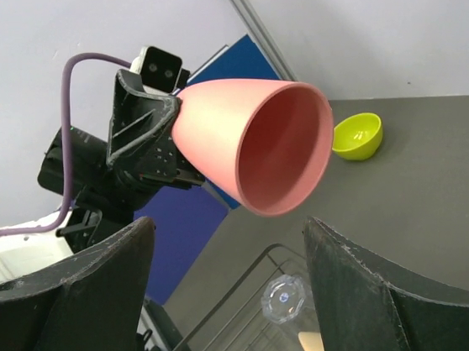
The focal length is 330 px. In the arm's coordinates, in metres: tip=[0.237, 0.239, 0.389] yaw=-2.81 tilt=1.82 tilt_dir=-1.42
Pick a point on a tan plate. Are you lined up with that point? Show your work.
Tan plate: at (310, 340)
Going straight down, the gripper lands: below the image
Gap right in the image ~ -0.044 m
Gap up in the image ~ 0.054 m
Image right, in the arm's axes = (cos(yaw), sin(yaw)) = (cos(-2.81), sin(-2.81)) = (-0.946, -0.326)
Image up, in the arm's axes = (-sin(yaw), cos(yaw)) = (0.326, -0.946)
Move = gap right * image right + gap up * image up = -0.044 * (-0.946, -0.326) + 0.054 * (0.326, -0.946) = (0.059, -0.037) m
Target = tip + move = (0.237, 0.239) + (0.059, -0.037) = (0.296, 0.202) m
Distance to move = sqrt(0.059**2 + (-0.037)**2) = 0.070 m
Lined up (within 0.02 m)? 0.070 >= 0.02, so no
